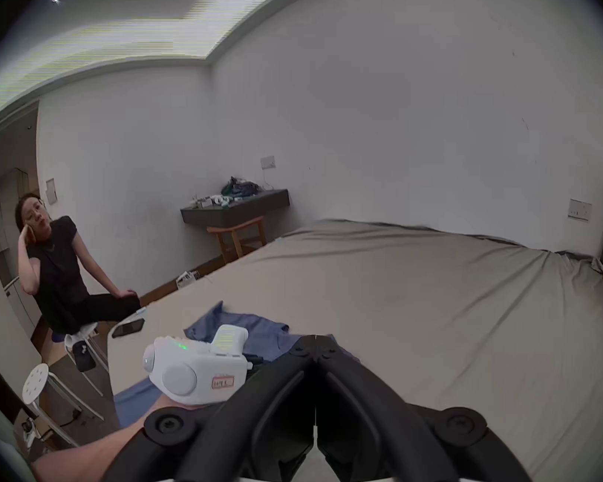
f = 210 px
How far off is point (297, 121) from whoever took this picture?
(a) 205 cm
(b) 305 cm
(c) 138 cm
(c) 138 cm

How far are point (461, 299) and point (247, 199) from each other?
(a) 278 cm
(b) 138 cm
(b) 138 cm

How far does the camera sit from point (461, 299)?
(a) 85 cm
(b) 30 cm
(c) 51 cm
(c) 51 cm

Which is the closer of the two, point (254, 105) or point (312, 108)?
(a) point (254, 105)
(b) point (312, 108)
(b) point (312, 108)

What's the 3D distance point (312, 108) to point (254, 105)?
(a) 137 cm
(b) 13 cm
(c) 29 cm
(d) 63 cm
(d) 63 cm

